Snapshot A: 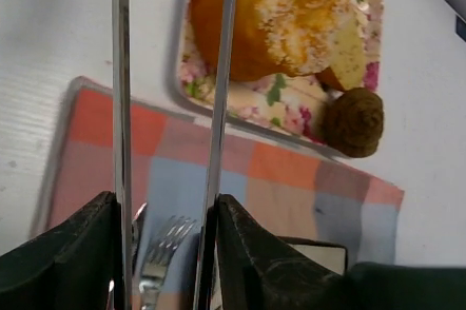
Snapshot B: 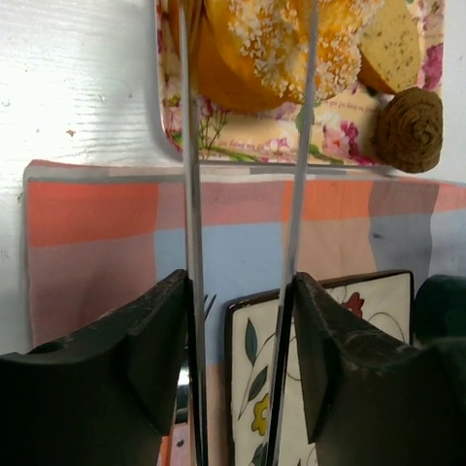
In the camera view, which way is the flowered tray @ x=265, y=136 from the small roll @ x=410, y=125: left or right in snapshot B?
left
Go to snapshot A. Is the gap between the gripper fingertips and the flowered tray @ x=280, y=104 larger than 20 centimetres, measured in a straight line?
Yes
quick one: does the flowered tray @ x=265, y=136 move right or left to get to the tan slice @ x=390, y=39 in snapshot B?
right
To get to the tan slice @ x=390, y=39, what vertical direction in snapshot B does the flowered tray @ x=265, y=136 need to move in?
up
